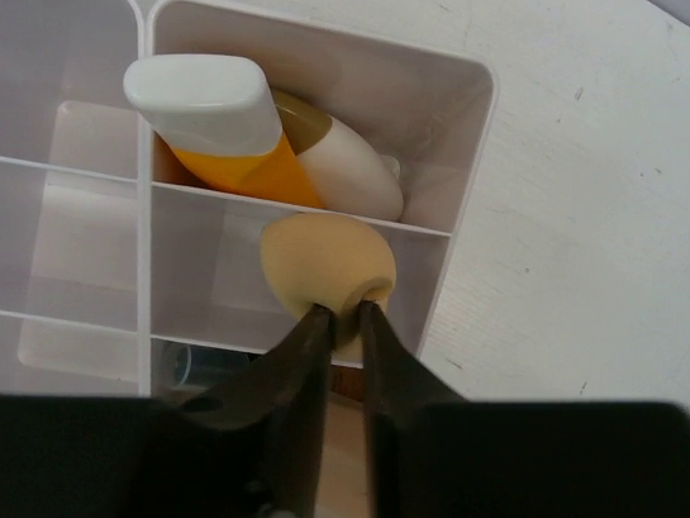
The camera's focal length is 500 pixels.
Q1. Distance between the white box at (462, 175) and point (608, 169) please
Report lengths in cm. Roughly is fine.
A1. 16 cm

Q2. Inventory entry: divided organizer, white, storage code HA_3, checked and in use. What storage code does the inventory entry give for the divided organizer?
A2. The storage code given is HA_3.

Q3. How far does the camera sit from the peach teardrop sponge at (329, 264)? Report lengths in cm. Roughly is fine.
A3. 15 cm

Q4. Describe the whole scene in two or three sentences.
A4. A dark two-fingered gripper is pinching a soft peach-coloured item over a white organizer tray with several compartments. Another compartment holds an orange container with a white cap and a white rounded item with a brownish-gold end. The tray rests on a pale, slightly marked surface.

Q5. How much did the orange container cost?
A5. The photo can't tell.

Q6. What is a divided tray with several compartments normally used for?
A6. It is normally used to keep small items sorted and separate.

